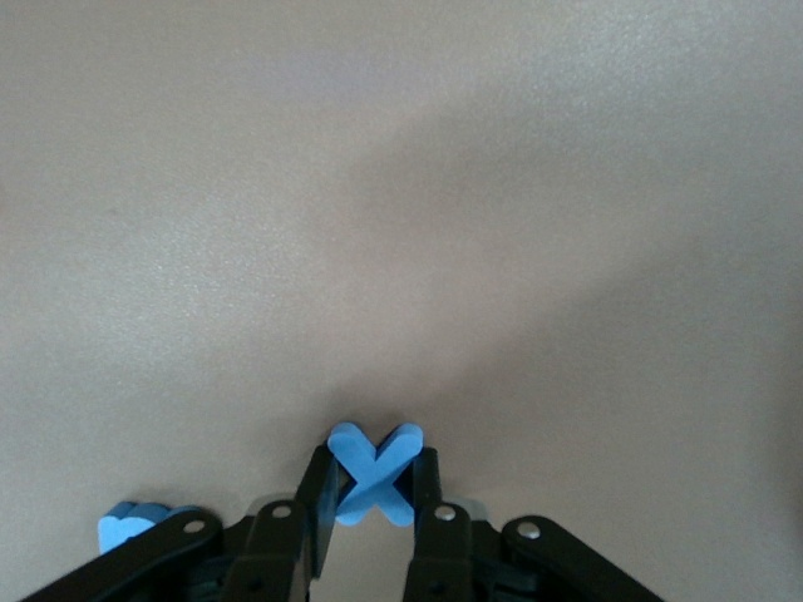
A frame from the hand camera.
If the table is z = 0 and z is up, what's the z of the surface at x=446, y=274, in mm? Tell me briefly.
Its height is 0 mm.
